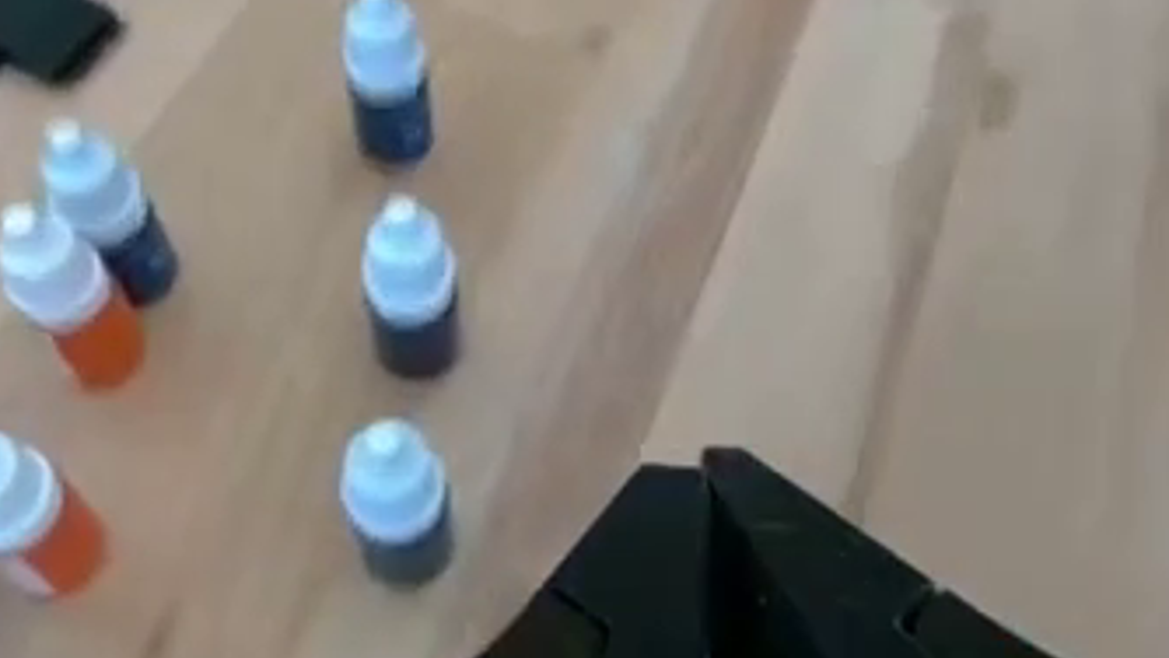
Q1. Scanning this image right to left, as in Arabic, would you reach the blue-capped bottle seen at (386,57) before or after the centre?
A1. after

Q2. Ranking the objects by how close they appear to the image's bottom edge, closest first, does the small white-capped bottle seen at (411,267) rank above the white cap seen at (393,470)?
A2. no

